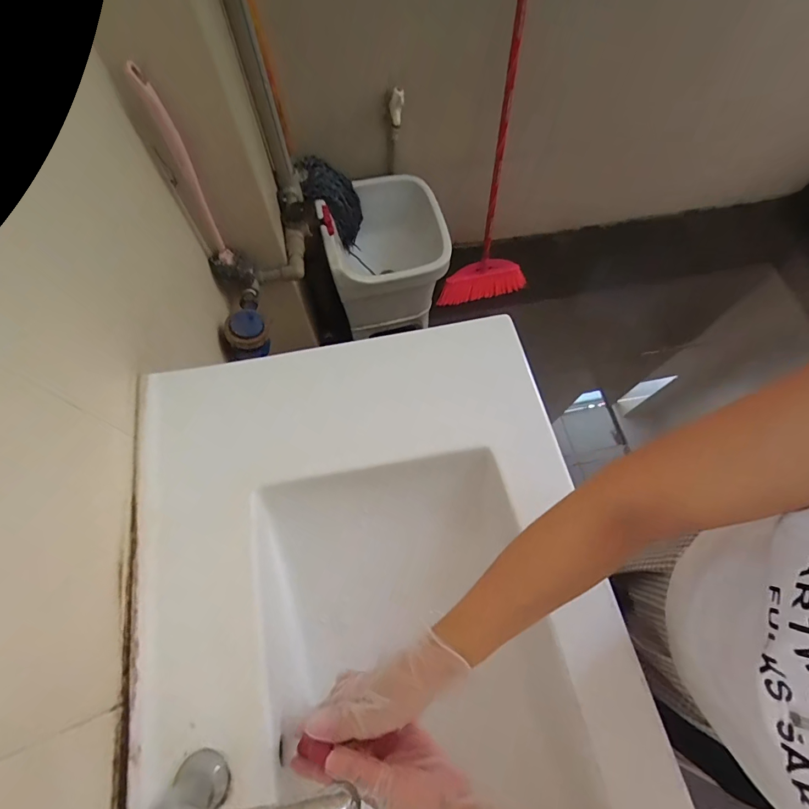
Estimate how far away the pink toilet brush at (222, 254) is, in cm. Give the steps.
Edge pixels: (126, 63), (257, 300)
Actual size across the view ≈ 46.3 cm
Size in the image = sqrt((257 - 126)^2 + (300 - 63)^2) = 271 px
Focal length ≈ 410 px
Distance = focal length * actual size / size in the image = 410 * 46.3 / 271 = 70.0 cm
